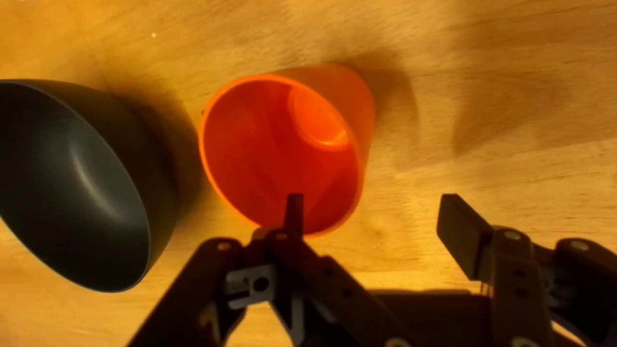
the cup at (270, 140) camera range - 0.207 m
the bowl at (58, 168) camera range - 0.318 m
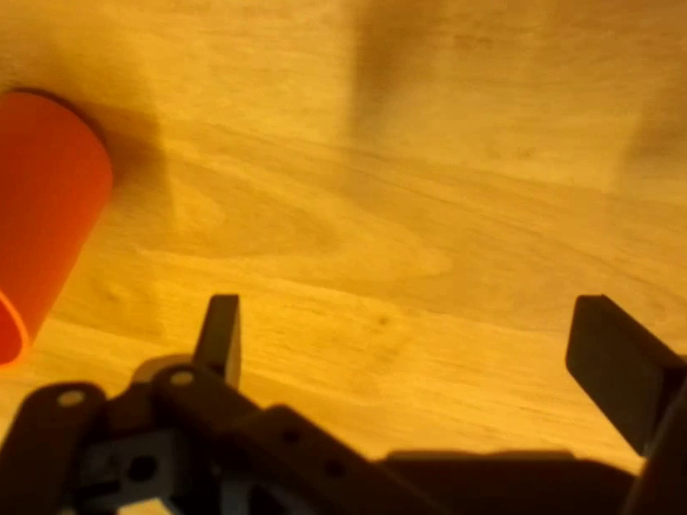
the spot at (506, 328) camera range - 0.274 m
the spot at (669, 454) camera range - 0.092 m
